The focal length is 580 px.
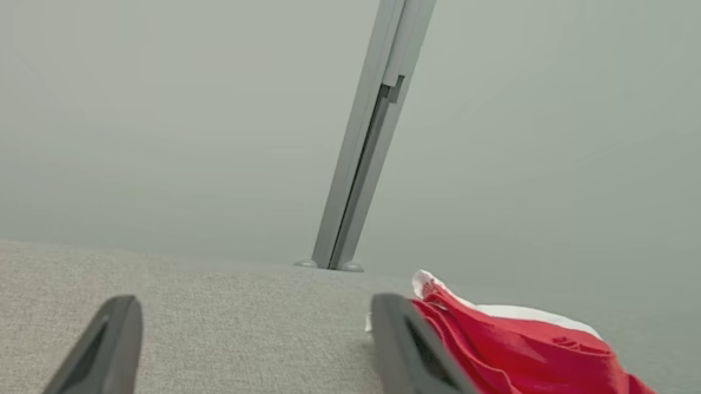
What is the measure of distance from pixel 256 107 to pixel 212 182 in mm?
107

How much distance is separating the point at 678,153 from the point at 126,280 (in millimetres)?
828

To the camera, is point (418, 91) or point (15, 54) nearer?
point (15, 54)

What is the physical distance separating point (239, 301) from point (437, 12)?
48.3 cm

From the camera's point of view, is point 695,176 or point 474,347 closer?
point 474,347

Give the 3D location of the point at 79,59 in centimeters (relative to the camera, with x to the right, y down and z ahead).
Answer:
(-29.2, -14.9, 60.5)

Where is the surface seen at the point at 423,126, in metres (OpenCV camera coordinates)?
(0.094, -0.089, 0.784)

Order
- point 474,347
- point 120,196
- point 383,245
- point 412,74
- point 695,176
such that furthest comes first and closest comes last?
point 695,176
point 383,245
point 412,74
point 120,196
point 474,347

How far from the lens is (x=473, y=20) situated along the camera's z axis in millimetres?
746

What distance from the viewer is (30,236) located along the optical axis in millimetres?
657

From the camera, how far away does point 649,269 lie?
0.988 metres

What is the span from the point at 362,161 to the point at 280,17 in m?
0.216

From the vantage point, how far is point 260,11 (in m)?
0.651

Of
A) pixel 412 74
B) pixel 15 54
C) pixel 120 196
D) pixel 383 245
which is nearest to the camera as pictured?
pixel 15 54

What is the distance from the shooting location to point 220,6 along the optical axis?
635 millimetres

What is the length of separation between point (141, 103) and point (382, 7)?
299 mm

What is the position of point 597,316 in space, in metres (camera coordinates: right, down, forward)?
(0.220, 0.109, 0.545)

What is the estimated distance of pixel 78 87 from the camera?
61.6 cm

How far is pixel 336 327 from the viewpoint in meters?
0.389

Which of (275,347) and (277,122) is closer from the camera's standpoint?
(275,347)

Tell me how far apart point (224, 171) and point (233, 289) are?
0.324 m

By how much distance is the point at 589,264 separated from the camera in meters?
0.952

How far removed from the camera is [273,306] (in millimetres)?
394
